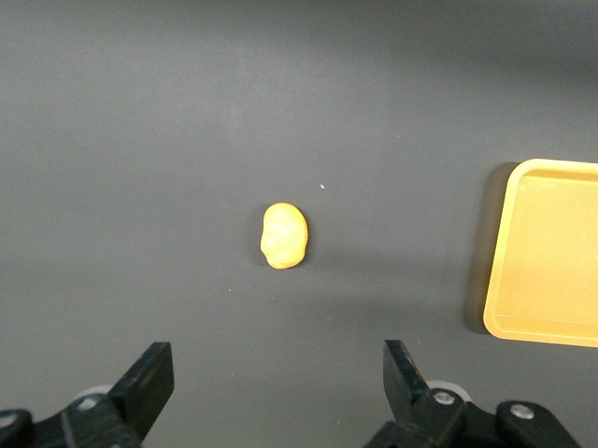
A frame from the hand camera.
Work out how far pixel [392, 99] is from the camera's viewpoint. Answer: 50.5 centimetres
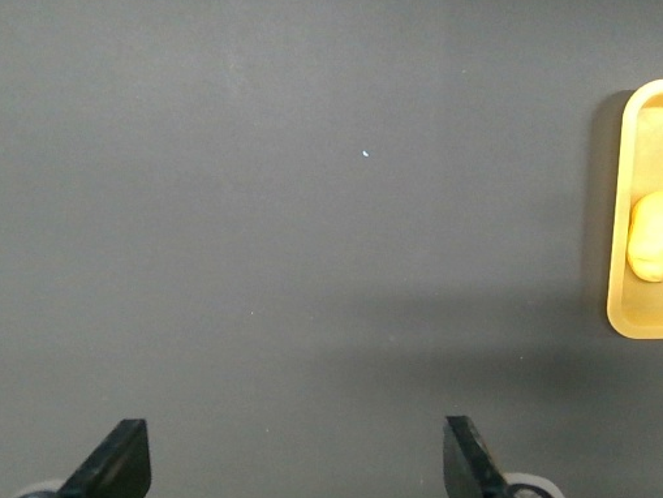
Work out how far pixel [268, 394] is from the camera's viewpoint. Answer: 58.5 centimetres
